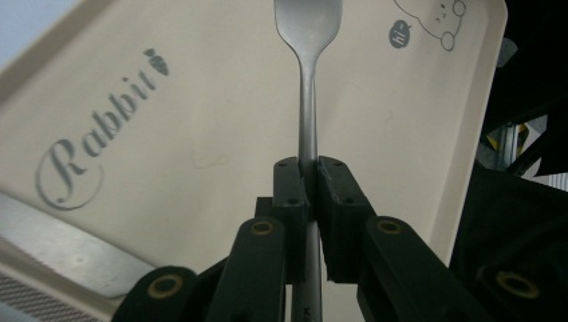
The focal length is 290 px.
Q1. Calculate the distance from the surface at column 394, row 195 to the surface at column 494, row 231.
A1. Somewhere around 135 millimetres.

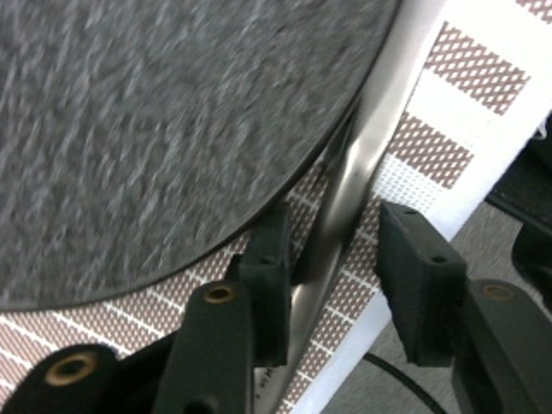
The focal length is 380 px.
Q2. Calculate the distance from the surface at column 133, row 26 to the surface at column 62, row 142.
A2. Somewhere around 34 millimetres.

